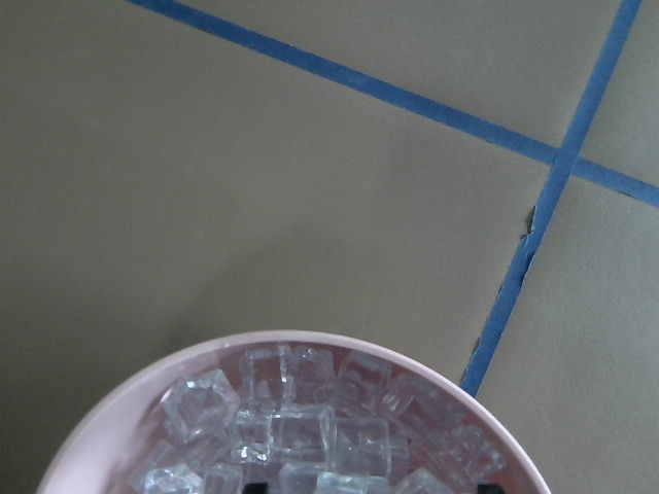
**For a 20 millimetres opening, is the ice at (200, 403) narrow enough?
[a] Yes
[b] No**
b

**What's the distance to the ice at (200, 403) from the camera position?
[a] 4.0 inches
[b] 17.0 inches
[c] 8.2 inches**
c

